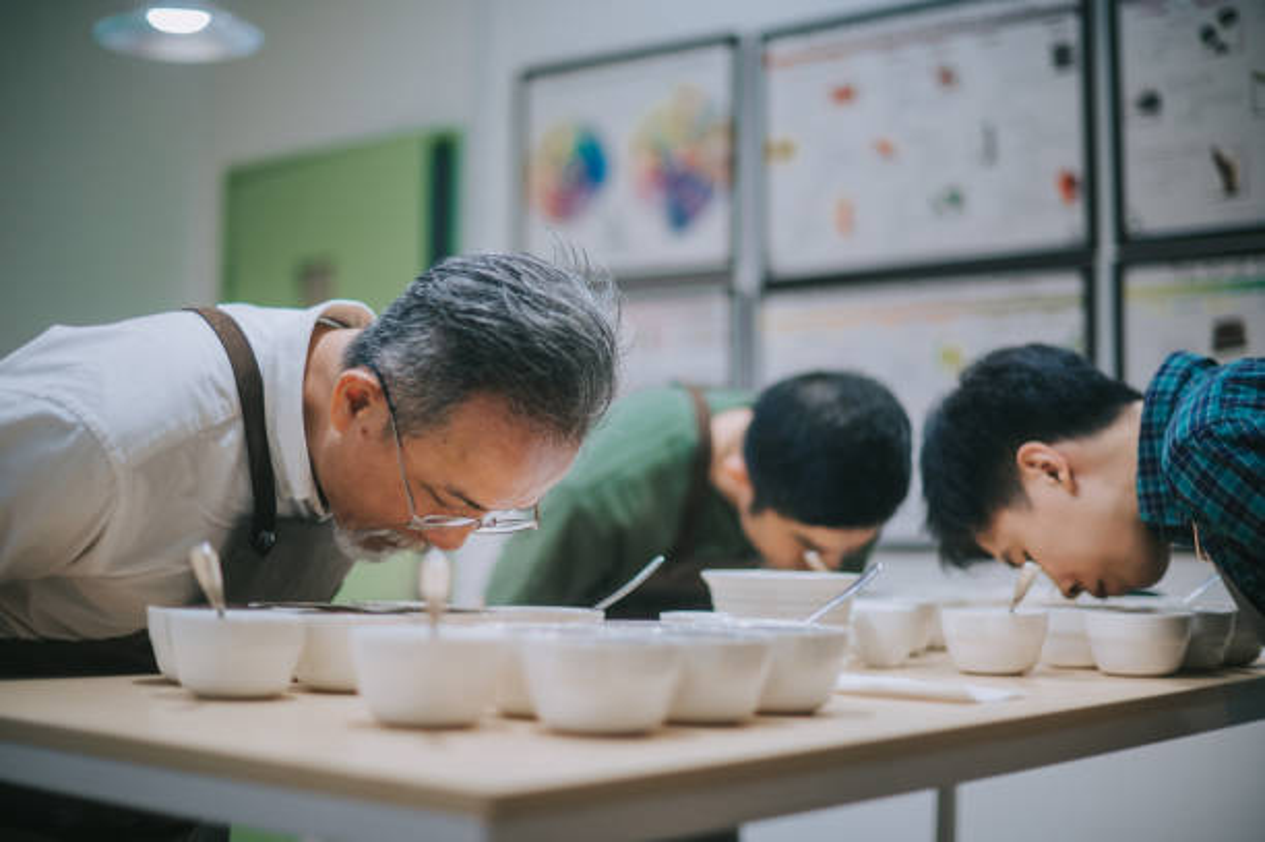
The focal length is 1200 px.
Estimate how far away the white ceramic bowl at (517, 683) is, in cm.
89.4
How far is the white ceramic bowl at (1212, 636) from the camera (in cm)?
150.1
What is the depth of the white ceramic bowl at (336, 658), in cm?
103.9
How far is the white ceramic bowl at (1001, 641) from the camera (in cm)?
138.6
